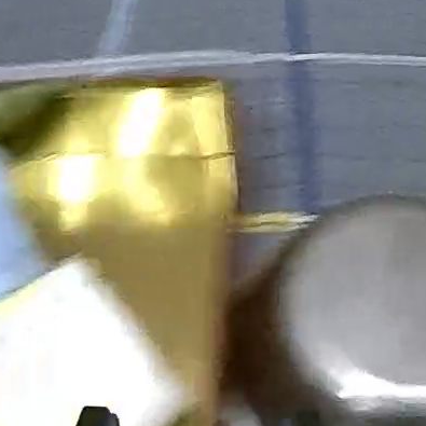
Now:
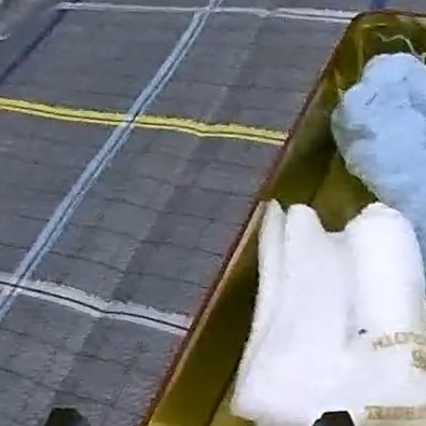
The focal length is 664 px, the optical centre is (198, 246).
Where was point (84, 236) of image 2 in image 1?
out of view
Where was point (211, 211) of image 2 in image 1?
out of view
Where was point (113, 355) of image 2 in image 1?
out of view
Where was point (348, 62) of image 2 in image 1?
out of view
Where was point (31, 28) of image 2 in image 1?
out of view
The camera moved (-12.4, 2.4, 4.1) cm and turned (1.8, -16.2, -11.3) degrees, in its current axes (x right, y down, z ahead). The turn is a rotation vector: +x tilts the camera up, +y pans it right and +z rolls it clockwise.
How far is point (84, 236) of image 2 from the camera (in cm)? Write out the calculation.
In image 1: out of view, so can't triangulate
Depth ≈ 28.6 cm
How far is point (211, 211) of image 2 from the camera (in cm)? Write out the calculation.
In image 1: out of view, so can't triangulate
Depth ≈ 28.4 cm
